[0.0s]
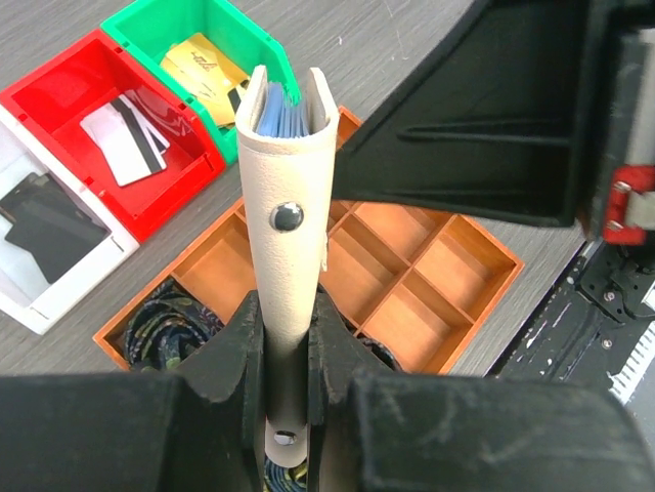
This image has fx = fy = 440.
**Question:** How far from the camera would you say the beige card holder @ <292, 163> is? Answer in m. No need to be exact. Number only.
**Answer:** 0.08

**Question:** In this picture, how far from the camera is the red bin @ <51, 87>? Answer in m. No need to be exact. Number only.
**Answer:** 0.41

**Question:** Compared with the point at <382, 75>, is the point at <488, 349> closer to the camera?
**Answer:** Yep

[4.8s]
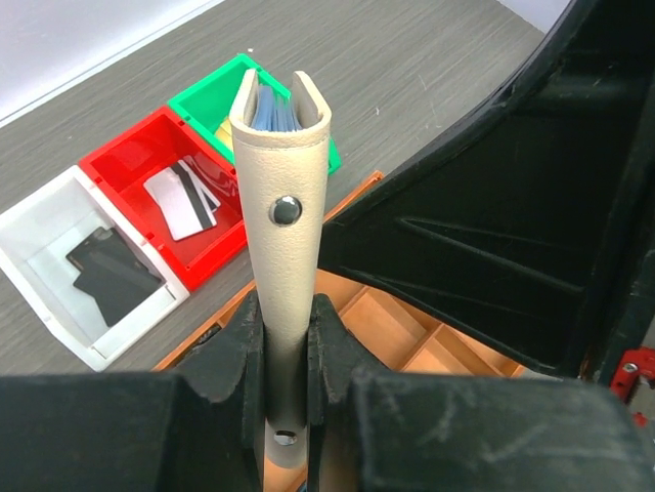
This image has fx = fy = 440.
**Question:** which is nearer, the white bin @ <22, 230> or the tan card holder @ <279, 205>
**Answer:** tan card holder

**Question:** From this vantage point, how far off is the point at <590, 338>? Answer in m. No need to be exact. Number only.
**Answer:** 0.10

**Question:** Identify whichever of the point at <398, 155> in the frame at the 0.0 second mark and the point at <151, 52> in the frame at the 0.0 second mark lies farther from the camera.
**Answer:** point at <151, 52> in the frame at the 0.0 second mark

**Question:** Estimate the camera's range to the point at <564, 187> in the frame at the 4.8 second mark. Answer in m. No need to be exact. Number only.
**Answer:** 0.09

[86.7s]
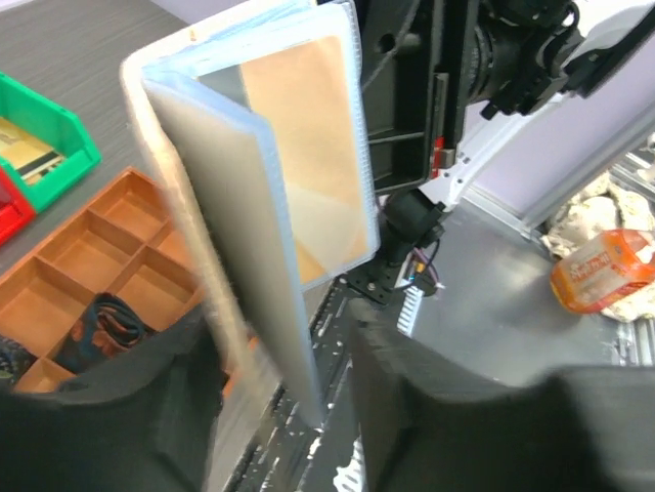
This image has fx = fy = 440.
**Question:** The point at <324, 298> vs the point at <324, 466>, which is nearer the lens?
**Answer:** point at <324, 466>

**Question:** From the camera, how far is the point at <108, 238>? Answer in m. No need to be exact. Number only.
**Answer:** 0.53

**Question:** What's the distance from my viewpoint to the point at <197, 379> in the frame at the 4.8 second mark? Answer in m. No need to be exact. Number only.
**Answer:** 0.08

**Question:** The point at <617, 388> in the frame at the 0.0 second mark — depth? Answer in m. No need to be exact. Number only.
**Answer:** 0.51

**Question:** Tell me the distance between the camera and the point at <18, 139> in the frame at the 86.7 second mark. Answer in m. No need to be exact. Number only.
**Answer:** 0.56

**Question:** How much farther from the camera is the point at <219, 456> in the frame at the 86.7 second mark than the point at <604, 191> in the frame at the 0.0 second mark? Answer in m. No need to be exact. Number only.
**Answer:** 0.34

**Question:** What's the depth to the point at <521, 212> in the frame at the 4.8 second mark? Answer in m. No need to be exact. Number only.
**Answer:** 0.10

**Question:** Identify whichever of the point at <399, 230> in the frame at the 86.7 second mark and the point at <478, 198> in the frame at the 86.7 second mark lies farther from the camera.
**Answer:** point at <478, 198> in the frame at the 86.7 second mark

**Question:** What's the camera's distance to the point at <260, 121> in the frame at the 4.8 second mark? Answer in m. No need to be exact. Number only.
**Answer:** 0.10

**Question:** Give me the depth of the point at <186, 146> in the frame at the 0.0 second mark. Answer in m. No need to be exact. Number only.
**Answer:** 0.46

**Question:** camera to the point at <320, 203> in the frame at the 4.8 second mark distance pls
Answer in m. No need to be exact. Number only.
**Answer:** 0.09

